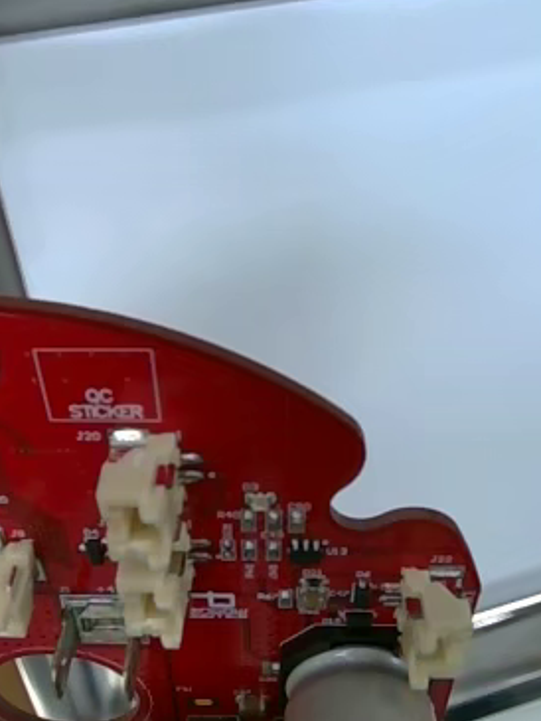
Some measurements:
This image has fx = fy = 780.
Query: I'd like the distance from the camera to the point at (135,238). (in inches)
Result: That's 8.3 inches.
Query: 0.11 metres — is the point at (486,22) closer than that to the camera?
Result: nope
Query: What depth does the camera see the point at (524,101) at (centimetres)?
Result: 23.2 centimetres, roughly.
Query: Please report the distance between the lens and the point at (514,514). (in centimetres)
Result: Depth: 27.8 centimetres.
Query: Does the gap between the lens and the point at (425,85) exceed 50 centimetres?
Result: nope
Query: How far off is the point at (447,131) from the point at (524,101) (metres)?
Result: Approximately 0.025 metres.
